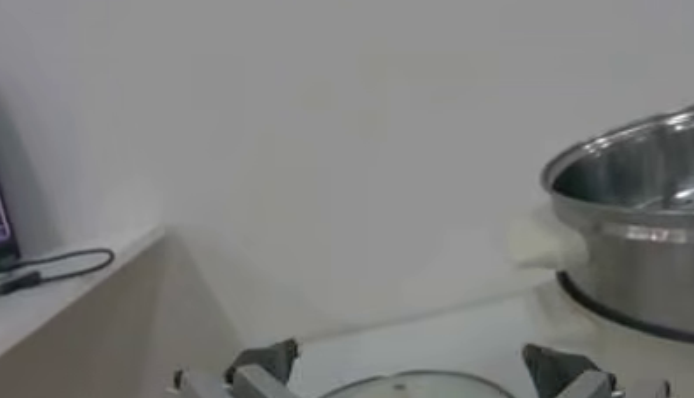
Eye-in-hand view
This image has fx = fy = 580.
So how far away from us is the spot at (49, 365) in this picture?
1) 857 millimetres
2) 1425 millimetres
1
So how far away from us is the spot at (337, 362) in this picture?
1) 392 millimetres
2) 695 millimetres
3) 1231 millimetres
2
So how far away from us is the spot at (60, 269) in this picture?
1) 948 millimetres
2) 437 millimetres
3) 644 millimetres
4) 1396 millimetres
3
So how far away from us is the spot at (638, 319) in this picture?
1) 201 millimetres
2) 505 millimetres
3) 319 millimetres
3
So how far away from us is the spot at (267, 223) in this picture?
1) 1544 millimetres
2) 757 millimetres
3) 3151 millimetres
2
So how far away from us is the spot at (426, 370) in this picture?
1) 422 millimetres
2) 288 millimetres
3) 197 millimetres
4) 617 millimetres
4
